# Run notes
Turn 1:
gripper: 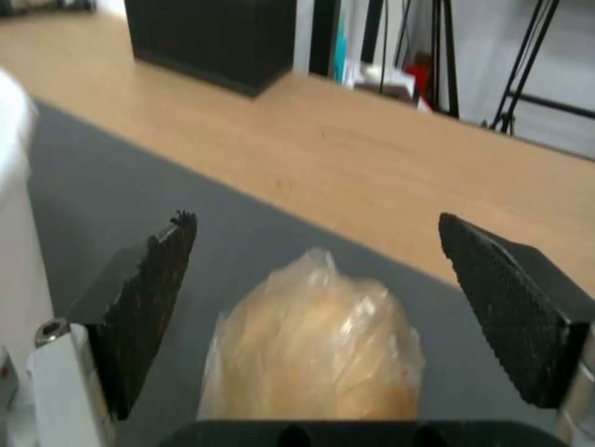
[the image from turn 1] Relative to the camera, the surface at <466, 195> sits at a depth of 11.1 in.
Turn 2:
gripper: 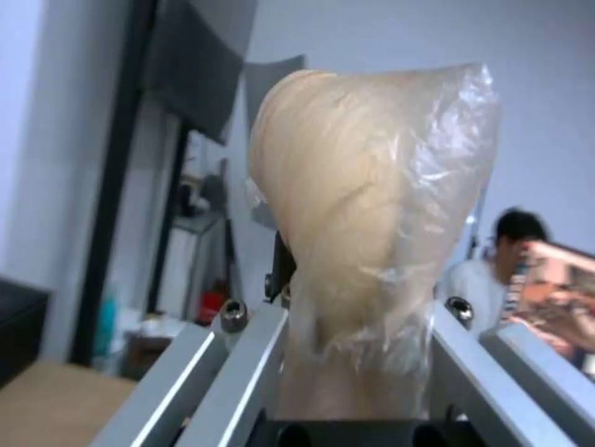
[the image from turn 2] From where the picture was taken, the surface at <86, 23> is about 24.0 in away.
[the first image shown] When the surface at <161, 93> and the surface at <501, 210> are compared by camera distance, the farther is the surface at <161, 93>.
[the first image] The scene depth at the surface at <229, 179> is 10.4 in.
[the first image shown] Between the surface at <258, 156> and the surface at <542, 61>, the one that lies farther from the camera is the surface at <542, 61>.
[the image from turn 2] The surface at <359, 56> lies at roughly 111.9 in from the camera.
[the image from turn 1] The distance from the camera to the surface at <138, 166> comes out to 10.4 in.
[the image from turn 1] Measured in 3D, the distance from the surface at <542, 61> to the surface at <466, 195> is 100.9 in.
